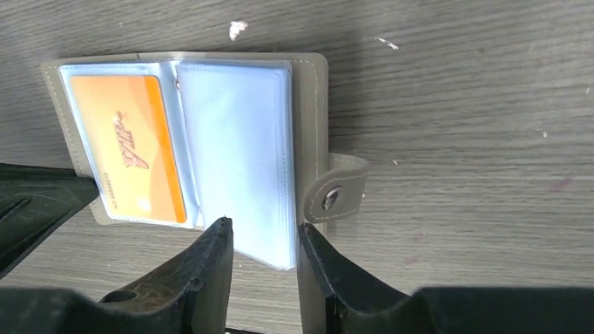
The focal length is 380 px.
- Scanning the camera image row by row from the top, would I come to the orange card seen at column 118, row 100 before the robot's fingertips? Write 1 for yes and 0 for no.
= 1
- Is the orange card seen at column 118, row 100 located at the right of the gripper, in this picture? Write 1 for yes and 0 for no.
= 0
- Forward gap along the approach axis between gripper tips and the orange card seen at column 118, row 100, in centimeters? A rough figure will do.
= 8
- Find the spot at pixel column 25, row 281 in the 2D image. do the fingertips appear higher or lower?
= higher
